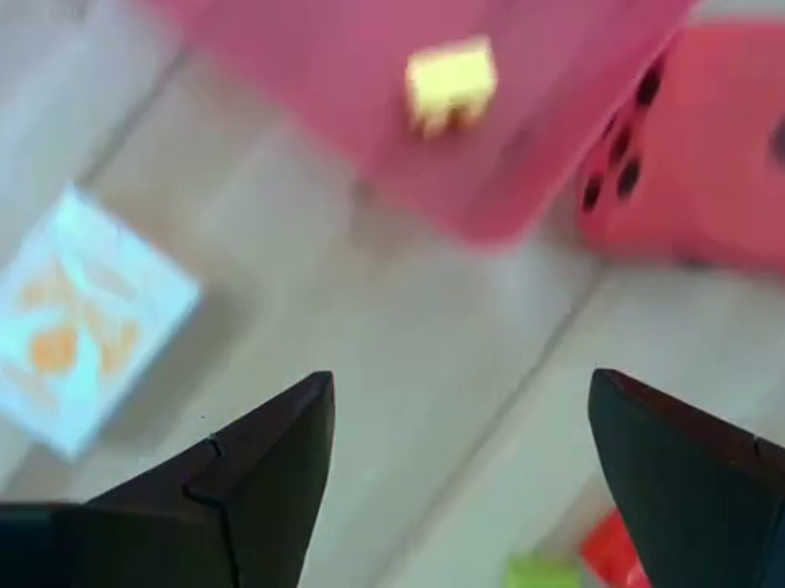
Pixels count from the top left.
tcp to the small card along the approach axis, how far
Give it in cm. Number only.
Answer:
10.3
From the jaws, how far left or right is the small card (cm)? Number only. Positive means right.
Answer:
-15.5
